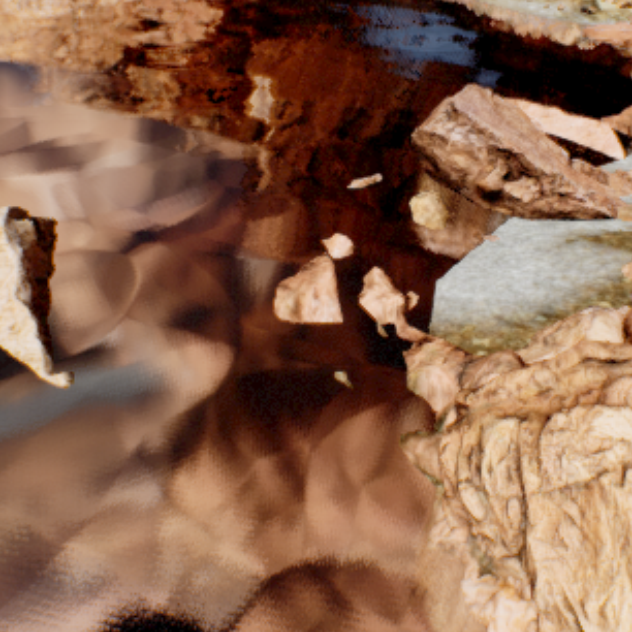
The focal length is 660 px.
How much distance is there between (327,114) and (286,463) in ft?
41.2

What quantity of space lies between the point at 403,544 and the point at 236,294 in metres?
5.20

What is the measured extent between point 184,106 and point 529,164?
9.51 meters

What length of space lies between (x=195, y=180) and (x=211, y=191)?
565mm

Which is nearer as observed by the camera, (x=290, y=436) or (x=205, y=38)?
(x=290, y=436)

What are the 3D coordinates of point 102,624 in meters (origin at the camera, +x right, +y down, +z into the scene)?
(-1.99, 2.89, 7.39)

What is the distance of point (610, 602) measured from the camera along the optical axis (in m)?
6.38

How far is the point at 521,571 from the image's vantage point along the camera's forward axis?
7.49 metres

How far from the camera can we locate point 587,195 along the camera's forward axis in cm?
1403

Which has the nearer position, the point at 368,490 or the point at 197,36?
the point at 368,490

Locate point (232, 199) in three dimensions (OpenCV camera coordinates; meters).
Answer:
(-1.73, -2.58, 14.26)

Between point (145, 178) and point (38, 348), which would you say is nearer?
point (38, 348)

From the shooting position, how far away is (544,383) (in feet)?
25.8

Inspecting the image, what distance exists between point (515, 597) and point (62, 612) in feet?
15.0

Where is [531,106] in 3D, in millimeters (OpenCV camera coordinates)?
(7105, -6901, 20186)

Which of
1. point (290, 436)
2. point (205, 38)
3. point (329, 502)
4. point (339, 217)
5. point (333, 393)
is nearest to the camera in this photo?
point (329, 502)

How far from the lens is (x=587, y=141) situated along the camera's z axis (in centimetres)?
1935

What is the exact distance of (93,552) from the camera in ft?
26.1

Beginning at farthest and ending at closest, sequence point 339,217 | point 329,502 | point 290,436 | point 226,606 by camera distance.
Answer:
1. point 339,217
2. point 290,436
3. point 329,502
4. point 226,606

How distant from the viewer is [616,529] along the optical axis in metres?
6.51

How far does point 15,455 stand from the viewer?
349 inches

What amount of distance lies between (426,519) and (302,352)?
10.8ft

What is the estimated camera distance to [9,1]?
2418 centimetres
